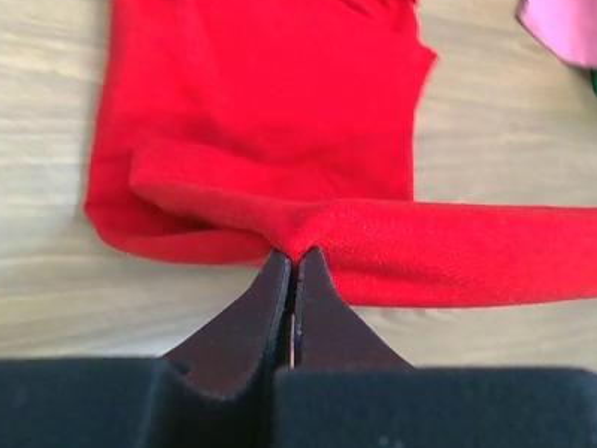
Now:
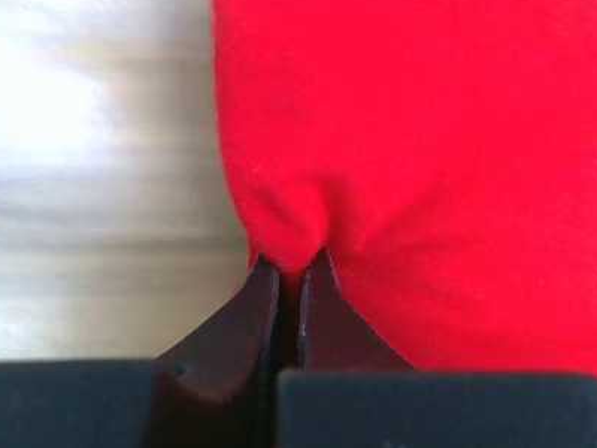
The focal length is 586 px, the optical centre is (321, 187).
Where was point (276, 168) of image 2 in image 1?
out of view
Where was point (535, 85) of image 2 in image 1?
out of view
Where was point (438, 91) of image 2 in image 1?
out of view
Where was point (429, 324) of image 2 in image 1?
[215, 29]
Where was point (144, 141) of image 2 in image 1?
out of view
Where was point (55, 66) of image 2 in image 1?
out of view
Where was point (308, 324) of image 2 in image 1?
on the gripper
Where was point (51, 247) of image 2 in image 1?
out of view
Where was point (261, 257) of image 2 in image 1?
on the gripper
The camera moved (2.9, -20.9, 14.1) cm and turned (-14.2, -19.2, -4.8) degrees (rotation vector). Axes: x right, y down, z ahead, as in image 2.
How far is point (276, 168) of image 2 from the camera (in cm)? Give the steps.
Match in image 1: out of view, so can't triangulate
Estimated depth ≈ 14.1 cm
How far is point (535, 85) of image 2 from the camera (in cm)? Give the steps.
Match in image 1: out of view, so can't triangulate
Estimated depth ≈ 16.2 cm
